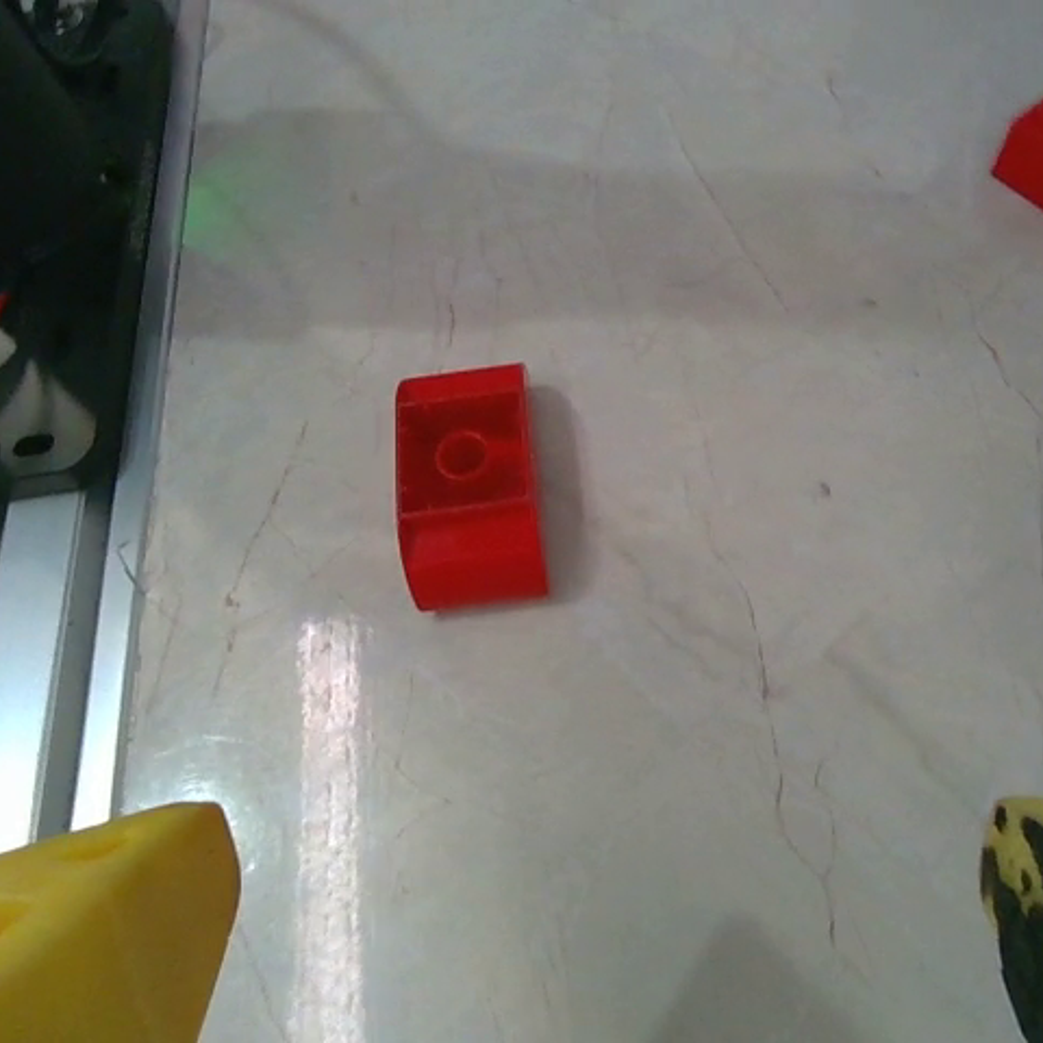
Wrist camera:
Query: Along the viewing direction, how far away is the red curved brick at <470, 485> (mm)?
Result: 200
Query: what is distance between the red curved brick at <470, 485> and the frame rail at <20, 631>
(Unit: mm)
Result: 121
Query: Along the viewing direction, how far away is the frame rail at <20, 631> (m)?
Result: 0.212
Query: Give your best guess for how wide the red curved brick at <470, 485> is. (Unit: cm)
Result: 3.3
